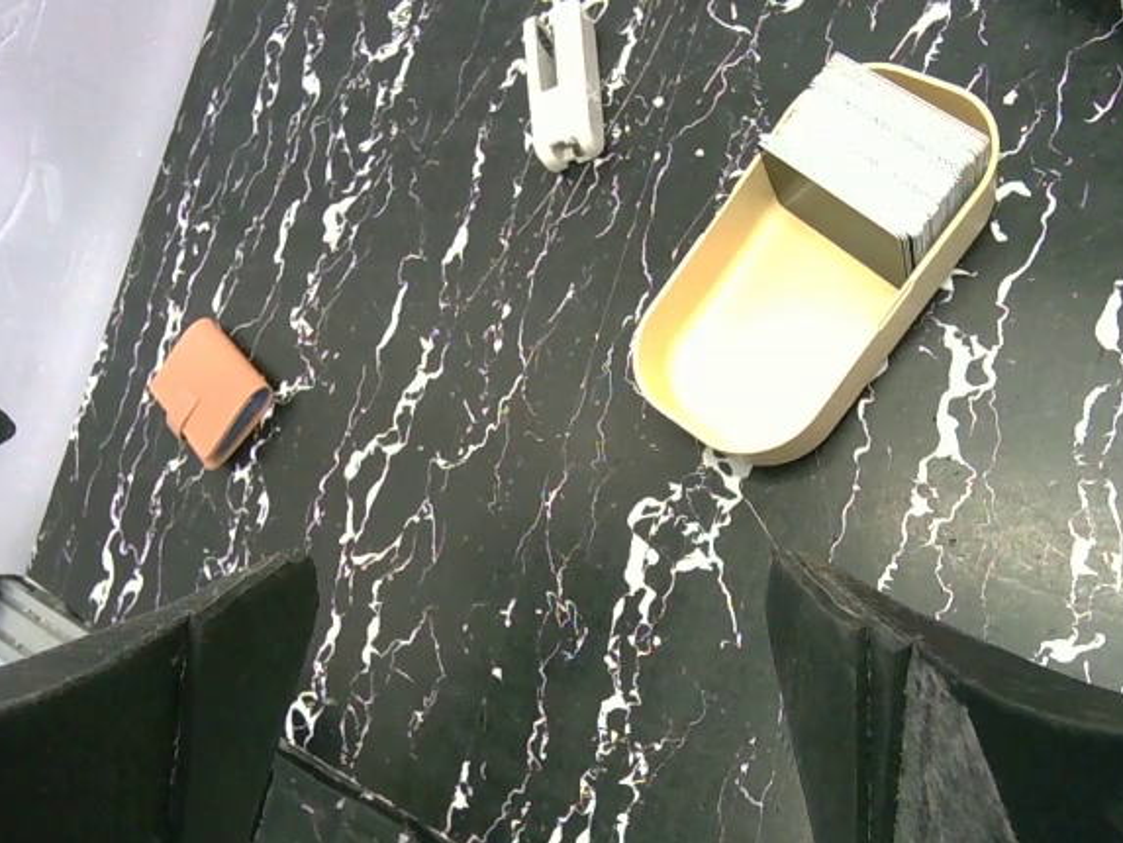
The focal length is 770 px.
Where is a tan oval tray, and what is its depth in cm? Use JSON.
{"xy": [769, 328], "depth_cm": 39.1}
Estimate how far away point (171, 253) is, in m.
0.669
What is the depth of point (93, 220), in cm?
69.4
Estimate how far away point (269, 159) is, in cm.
62.6
